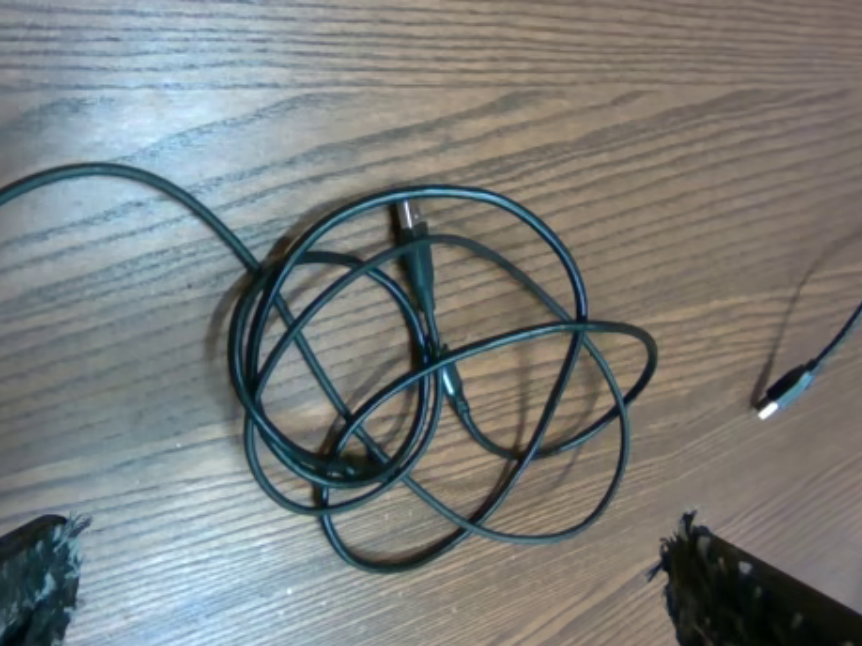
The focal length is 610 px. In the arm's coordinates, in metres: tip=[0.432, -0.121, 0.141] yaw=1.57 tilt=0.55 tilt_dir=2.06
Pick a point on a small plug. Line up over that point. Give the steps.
Small plug: at (795, 382)
Spot straight below the gripper: (185, 355)
Error right in the picture ≈ 0.398 m
Error up in the picture ≈ -0.059 m
Picture right, in the arm's axes = (cos(yaw), sin(yaw)) = (cos(1.57), sin(1.57)) = (0.001, 1.000)
Picture up, in the arm's axes = (-sin(yaw), cos(yaw)) = (-1.000, 0.001)
Move = error right * picture right + error up * picture up = 0.398 * (0.001, 1.000) + (-0.059) * (-1.000, 0.001) = (0.059, 0.398) m
New position = tip + move = (0.432, -0.121) + (0.059, 0.398) = (0.491, 0.277) m
Length of the move = sqrt(0.059^2 + 0.398^2) = 0.402 m
Lined up to begin with (within 0.02 m)? 0.402 >= 0.02, so no
